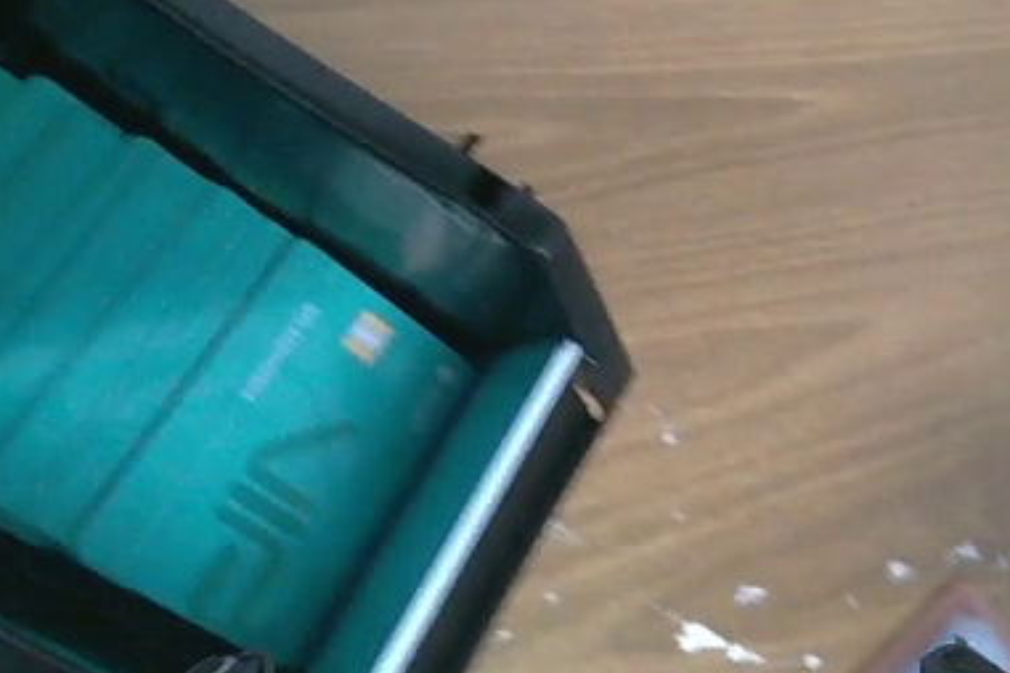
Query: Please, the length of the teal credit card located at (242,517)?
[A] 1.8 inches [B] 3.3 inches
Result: [B]
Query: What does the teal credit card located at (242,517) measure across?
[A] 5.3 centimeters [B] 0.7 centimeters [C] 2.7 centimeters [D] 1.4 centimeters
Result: [A]
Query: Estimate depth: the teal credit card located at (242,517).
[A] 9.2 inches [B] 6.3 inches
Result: [A]
